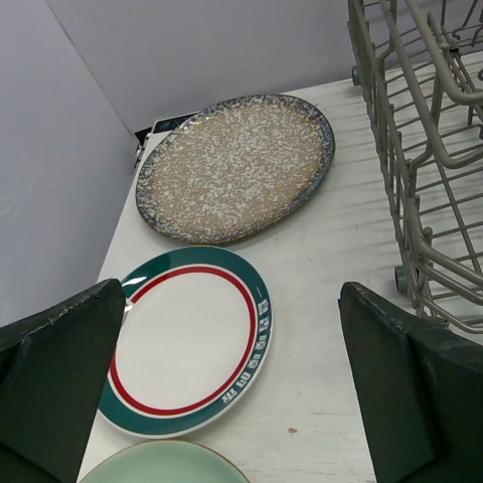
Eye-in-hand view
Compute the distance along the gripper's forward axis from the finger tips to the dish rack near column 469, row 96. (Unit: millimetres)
65 mm

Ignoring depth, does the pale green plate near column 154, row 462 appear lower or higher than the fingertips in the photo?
Lower

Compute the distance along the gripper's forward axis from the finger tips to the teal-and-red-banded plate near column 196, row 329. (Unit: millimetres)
104 mm

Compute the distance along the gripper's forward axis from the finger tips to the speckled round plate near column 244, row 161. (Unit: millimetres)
344 mm

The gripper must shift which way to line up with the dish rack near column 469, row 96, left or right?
Right

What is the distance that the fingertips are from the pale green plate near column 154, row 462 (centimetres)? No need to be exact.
24 cm

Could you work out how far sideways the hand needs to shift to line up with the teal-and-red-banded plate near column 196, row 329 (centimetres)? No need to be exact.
Left: 4 cm

